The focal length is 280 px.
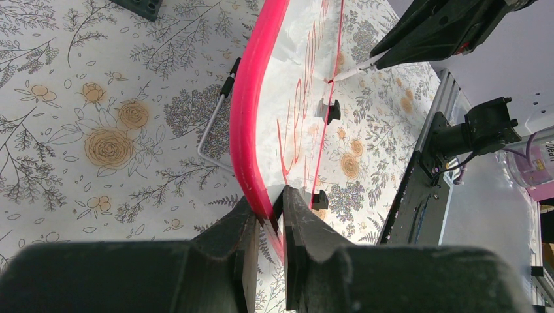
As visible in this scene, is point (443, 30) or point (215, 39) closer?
point (443, 30)

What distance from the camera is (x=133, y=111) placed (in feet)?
0.913

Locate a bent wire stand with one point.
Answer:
(205, 134)

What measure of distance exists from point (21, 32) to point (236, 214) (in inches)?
11.20

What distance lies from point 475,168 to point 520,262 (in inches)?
10.55

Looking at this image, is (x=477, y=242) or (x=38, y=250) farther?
(x=477, y=242)

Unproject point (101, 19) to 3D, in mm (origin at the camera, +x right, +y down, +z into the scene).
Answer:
(-181, -144, 285)

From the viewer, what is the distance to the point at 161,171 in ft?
0.913

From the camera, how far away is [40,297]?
2.9cm

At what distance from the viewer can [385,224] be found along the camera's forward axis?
460 millimetres

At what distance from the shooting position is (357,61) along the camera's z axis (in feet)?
1.773

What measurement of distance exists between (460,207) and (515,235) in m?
0.284

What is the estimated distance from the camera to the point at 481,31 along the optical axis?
270mm

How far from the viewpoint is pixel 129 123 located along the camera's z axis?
0.896ft

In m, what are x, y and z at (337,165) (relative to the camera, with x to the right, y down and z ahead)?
(0.089, 0.009, 0.426)

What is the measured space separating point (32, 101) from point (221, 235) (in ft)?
0.834

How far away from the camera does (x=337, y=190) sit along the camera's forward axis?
0.410m
